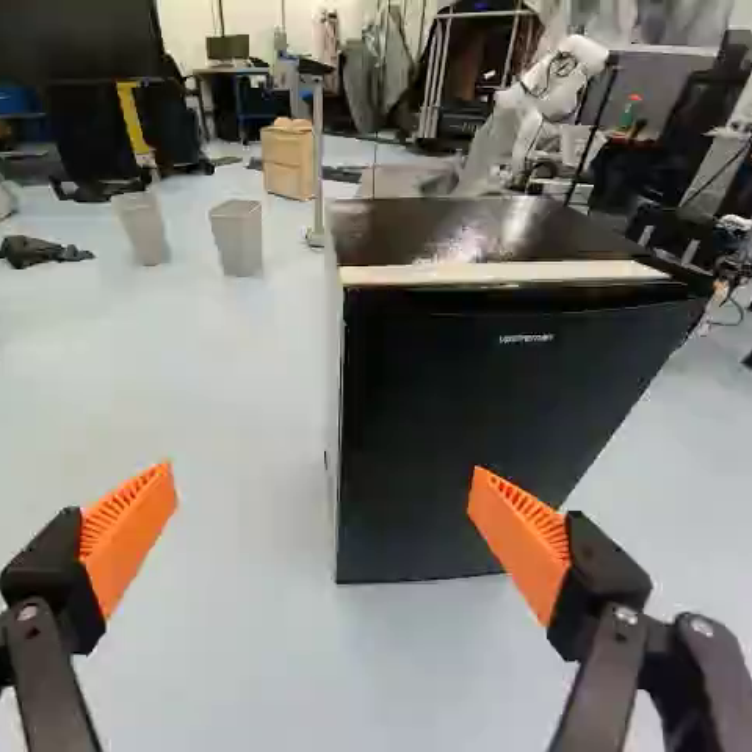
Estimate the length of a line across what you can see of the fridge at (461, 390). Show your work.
Real size ≈ 47.2 cm
Edge pixels: (332, 390), (644, 390)
Apparent size = 644 - 332 = 312 px
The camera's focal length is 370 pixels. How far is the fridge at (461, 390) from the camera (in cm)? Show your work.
Depth = focal length * real size / apparent size = 370 * 47.2 / 312 = 56.0 cm
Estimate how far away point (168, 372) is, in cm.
157.9
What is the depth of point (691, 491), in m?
1.152
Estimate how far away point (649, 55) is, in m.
2.366
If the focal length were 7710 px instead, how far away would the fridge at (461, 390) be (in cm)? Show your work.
Depth = focal length * real size / apparent size = 7710 * 47.2 / 312 = 1166.4 cm
